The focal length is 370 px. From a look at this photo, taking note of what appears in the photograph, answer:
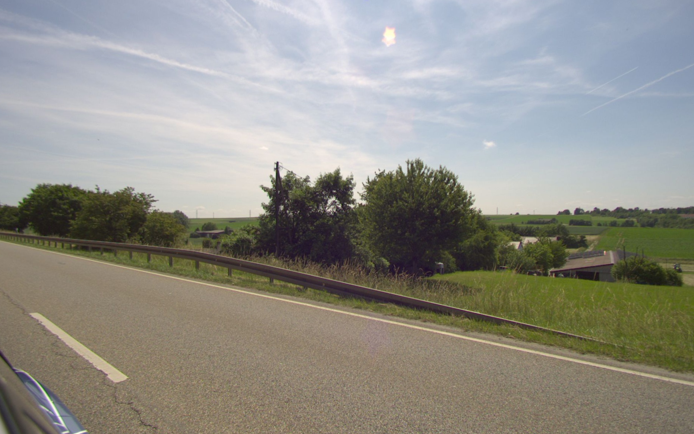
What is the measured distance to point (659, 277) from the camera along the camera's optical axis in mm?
59790

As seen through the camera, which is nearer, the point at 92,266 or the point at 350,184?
the point at 92,266

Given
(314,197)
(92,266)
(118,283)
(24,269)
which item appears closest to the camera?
(118,283)

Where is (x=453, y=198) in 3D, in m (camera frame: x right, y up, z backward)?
(7.05, 1.19, -24.53)

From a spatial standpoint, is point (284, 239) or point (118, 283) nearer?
point (118, 283)

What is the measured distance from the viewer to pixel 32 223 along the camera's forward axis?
239 feet

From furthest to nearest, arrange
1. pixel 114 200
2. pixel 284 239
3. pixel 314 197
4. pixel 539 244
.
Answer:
pixel 539 244
pixel 284 239
pixel 314 197
pixel 114 200

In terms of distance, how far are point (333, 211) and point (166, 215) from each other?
48.5 feet

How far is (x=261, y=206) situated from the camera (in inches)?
1446

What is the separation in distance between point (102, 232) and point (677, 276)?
7876cm

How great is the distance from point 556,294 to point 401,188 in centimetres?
1084

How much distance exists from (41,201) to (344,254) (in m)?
61.8

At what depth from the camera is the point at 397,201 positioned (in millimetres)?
23470

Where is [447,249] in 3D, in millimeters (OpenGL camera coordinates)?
(7178, -2284, -26702)

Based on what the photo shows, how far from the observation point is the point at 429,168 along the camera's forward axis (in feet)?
86.6

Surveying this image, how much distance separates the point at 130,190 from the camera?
25.5m

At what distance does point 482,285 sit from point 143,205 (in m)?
24.0

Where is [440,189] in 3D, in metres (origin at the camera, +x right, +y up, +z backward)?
(6.03, 1.74, -23.93)

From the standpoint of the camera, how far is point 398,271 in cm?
5047

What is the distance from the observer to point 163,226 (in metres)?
23.8

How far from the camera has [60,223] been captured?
59.7 m

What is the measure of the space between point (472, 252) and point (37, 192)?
90807mm

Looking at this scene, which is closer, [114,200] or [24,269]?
[24,269]
